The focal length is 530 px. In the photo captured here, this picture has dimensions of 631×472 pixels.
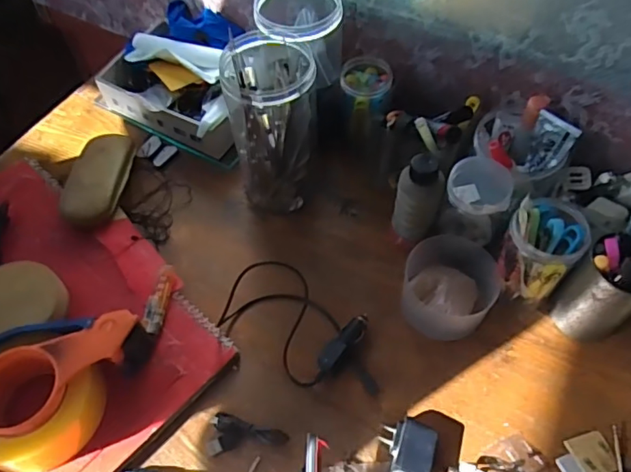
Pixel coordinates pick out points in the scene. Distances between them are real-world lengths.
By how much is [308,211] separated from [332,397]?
0.243m

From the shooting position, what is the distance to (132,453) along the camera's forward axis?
49.9cm

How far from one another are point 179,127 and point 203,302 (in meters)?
0.246

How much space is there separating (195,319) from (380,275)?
0.706 feet

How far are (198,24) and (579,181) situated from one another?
1.729 feet

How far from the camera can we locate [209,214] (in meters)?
0.680

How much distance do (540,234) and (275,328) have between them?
0.943 ft

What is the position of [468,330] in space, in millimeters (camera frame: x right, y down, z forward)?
(159, 99, 557)

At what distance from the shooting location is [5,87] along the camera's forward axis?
145.1cm

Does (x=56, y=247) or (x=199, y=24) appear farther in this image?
(x=199, y=24)

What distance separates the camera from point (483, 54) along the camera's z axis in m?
0.593

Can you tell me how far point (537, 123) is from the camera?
0.570m

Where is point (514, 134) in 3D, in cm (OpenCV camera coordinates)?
(23.0, -11.8, 61.6)

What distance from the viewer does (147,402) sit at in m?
0.520

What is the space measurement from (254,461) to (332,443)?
76 mm

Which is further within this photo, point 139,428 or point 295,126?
point 295,126

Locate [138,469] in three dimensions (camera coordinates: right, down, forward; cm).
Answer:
(-16.3, 21.6, 49.1)

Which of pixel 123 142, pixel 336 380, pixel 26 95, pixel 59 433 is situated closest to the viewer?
pixel 59 433

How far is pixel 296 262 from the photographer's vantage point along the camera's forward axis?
646 mm

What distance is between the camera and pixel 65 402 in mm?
482

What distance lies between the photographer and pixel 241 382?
0.548 metres

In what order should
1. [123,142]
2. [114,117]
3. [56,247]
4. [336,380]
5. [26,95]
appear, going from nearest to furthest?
[336,380]
[56,247]
[123,142]
[114,117]
[26,95]

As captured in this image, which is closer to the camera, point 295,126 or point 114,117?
point 295,126
